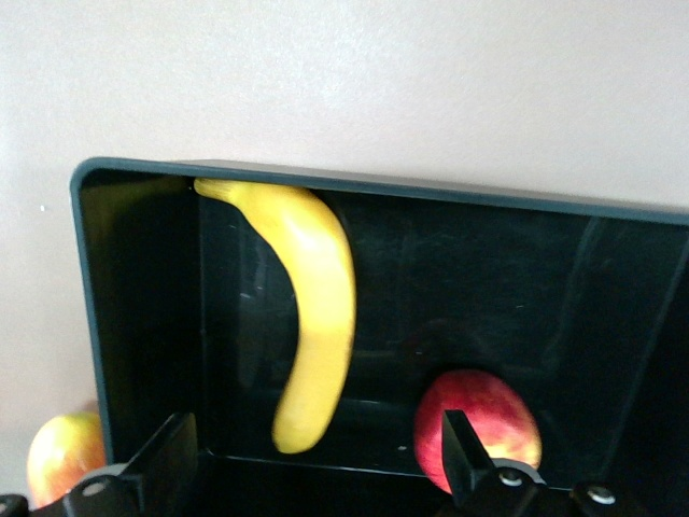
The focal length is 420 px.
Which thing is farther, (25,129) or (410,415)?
(410,415)

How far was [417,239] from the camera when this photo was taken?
10.06 inches

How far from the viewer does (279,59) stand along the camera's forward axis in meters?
0.226

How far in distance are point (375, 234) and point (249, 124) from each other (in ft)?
0.319

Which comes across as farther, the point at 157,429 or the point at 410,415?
the point at 410,415

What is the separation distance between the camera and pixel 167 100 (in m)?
0.235

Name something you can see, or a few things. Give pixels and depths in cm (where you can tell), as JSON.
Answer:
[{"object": "banana", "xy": [317, 308], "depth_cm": 23.4}, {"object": "red-yellow fruit", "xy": [64, 457], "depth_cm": 27.2}, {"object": "box", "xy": [430, 191]}]

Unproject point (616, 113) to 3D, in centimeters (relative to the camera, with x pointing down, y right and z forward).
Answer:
(-8.3, 14.8, 22.9)

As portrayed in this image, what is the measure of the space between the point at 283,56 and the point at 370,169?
0.254 ft

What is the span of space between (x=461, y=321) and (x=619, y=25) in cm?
18.4

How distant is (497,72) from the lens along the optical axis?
224mm

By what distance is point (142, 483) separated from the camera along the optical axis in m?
0.113

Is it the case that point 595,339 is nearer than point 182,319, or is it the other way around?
point 182,319

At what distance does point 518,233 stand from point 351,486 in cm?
21.5

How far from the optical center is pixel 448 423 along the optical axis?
0.139m

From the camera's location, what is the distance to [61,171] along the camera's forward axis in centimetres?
25.0

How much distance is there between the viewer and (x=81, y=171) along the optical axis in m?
0.153

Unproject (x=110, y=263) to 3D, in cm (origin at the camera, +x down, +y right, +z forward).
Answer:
(0.0, -10.2, 17.8)
